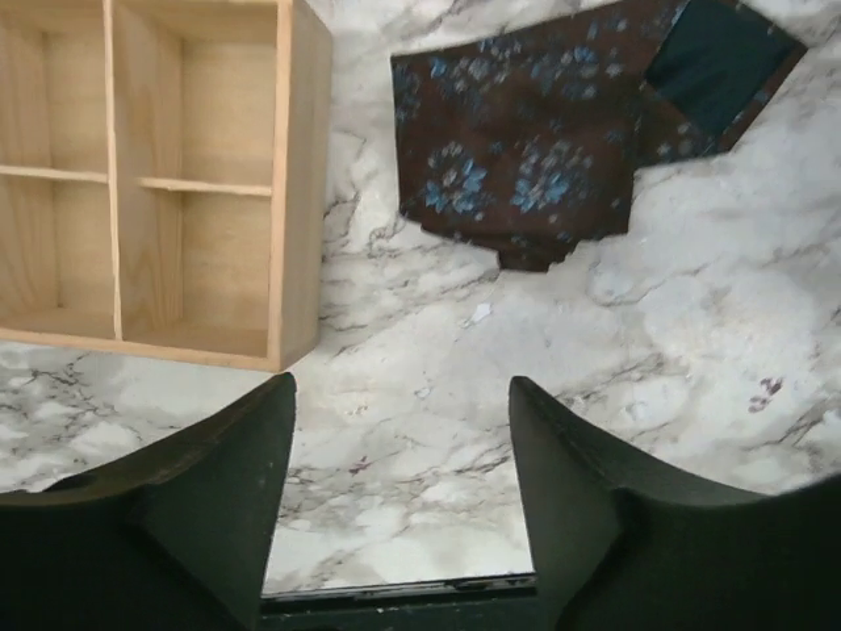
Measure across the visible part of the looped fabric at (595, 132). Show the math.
Physical span ≈ 17.5 cm
Edges: (400, 180), (777, 88)
Span in pixels = sqrt((777 - 400)^2 + (180 - 88)^2) = 388 px
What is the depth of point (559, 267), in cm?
26.1
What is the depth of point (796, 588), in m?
0.040
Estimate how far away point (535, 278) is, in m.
0.264
